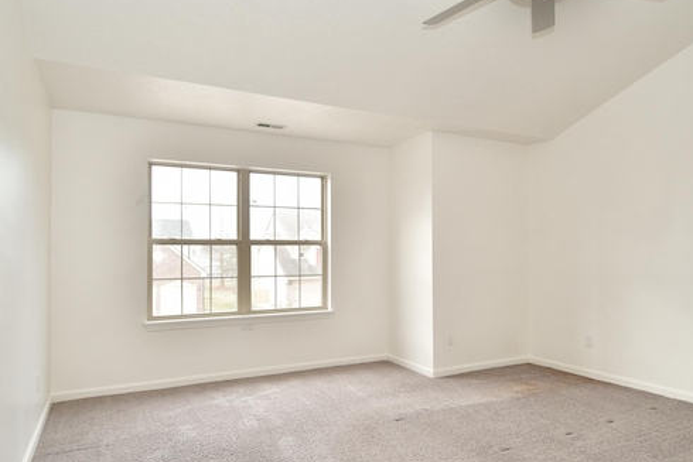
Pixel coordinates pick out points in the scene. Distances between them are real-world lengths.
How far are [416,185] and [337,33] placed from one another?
6.46 feet

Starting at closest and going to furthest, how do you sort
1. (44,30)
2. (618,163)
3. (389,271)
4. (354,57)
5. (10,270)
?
(10,270) → (44,30) → (354,57) → (618,163) → (389,271)

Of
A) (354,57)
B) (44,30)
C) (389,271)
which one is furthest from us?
(389,271)

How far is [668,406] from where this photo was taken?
3466 mm

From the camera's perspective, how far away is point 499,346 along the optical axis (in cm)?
487

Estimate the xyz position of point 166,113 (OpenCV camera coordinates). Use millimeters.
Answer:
(-1539, -999, 4139)

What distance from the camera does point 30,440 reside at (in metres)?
2.80

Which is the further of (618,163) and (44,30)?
(618,163)

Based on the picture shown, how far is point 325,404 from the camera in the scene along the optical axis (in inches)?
145

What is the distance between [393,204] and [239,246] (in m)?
1.75

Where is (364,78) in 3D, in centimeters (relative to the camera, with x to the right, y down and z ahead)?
(15, -118, 366)

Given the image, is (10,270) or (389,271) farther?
(389,271)

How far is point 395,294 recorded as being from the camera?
511cm

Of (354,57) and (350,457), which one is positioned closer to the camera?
(350,457)

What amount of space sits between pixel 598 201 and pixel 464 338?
189cm

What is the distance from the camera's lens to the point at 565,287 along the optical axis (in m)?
4.67

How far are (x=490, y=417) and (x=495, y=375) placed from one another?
4.14 ft

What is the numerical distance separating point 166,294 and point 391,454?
8.67 feet

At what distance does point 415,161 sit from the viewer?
4867mm

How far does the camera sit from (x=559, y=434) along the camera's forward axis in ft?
9.72

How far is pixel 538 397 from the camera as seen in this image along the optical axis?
3764 millimetres

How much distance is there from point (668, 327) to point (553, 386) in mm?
1093

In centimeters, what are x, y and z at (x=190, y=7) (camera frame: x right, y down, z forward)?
(-93, -133, 292)
